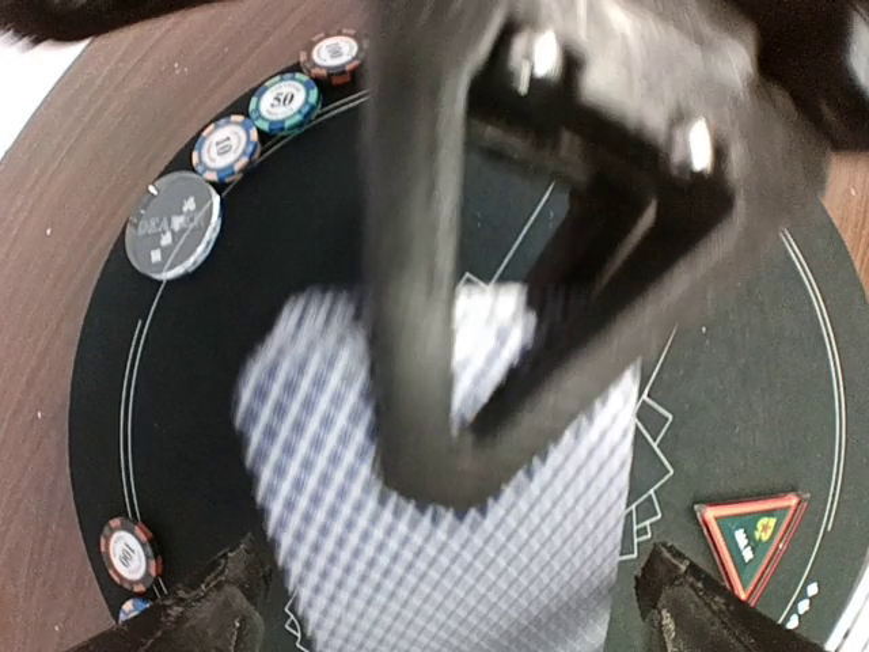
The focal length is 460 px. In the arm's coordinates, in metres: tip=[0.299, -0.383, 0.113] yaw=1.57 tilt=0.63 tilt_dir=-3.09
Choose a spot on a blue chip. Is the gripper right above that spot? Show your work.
Blue chip: at (285, 102)
Spot straight below the gripper: (450, 576)
Gap right in the picture ~ -0.092 m
Gap up in the picture ~ 0.200 m
Picture right, in the arm's axes = (cos(yaw), sin(yaw)) = (cos(1.57), sin(1.57)) = (0.001, 1.000)
Picture up, in the arm's axes = (-sin(yaw), cos(yaw)) = (-1.000, 0.001)
Move = gap right * picture right + gap up * picture up = -0.092 * (0.001, 1.000) + 0.200 * (-1.000, 0.001) = (-0.200, -0.092) m
New position = tip + move = (0.299, -0.383) + (-0.200, -0.092) = (0.099, -0.475) m
Distance to move = sqrt((-0.200)**2 + (-0.092)**2) = 0.220 m
Lined up (within 0.02 m)? 0.220 >= 0.02, so no
